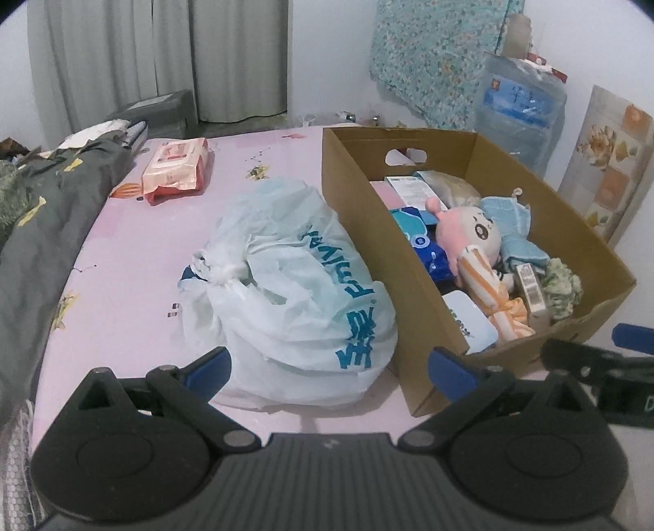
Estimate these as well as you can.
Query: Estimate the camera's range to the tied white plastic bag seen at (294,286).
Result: 22.1 cm
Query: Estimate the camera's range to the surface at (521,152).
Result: 69.2 cm
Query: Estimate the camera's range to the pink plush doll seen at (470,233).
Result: 31.7 cm
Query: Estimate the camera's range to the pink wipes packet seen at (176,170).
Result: 45.2 cm
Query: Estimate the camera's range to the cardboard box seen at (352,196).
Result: 33.4 cm
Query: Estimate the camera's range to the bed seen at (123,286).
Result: 32.3 cm
